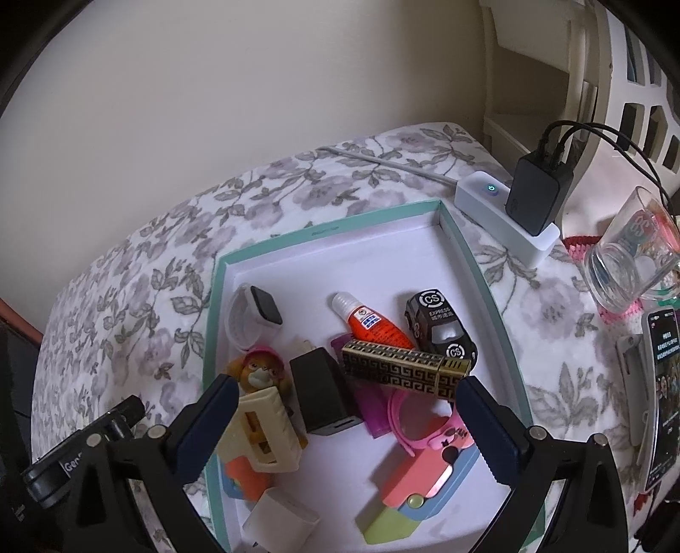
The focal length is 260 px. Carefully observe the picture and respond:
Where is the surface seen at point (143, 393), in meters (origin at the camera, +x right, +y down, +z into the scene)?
(-0.233, 0.108, 0.222)

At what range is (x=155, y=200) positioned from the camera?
0.39 m

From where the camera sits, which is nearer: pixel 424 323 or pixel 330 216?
pixel 424 323

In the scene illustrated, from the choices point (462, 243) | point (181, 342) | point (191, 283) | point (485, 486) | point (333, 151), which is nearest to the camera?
point (485, 486)

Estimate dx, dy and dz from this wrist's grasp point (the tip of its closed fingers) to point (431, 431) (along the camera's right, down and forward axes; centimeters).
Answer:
(5.1, 4.2, 0.7)

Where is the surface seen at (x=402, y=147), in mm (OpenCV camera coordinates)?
(83, -220, 327)

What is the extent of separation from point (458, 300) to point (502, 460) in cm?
15.3

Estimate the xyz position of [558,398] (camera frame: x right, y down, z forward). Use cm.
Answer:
(16.4, 7.6, 14.1)

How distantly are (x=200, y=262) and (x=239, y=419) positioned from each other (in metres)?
0.23

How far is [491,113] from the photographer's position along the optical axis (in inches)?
12.85

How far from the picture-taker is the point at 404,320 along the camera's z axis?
201 millimetres

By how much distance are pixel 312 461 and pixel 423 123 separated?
497 mm

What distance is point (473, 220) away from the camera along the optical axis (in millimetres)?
238

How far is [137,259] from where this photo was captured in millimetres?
355

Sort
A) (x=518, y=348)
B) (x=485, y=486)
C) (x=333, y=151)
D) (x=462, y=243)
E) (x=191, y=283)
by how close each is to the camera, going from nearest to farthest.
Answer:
1. (x=485, y=486)
2. (x=518, y=348)
3. (x=462, y=243)
4. (x=191, y=283)
5. (x=333, y=151)

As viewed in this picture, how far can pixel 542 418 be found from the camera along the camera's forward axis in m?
0.14

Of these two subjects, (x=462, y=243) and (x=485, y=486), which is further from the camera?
(x=462, y=243)

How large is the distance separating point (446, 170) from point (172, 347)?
0.39 metres

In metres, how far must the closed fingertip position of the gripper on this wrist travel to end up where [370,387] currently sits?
0.05

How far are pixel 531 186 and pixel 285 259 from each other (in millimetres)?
235

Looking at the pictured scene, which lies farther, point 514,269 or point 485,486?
point 514,269

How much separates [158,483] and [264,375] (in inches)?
4.90

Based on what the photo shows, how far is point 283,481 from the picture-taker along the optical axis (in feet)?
0.51

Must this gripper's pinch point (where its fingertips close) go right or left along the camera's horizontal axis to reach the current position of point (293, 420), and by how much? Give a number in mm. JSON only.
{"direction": "left", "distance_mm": 39}

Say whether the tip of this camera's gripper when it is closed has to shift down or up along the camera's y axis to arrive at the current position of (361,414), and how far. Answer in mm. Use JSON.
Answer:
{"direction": "down", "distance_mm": 39}

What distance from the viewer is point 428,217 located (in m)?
0.23

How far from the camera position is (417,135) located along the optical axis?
0.34 meters
